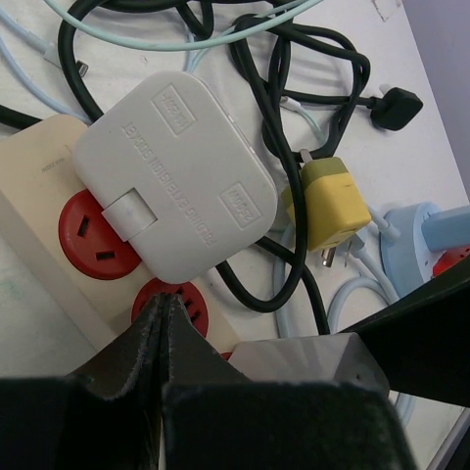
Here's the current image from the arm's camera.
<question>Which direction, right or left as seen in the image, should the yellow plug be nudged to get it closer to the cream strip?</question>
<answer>left</answer>
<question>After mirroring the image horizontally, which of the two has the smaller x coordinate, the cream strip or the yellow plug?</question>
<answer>the yellow plug</answer>
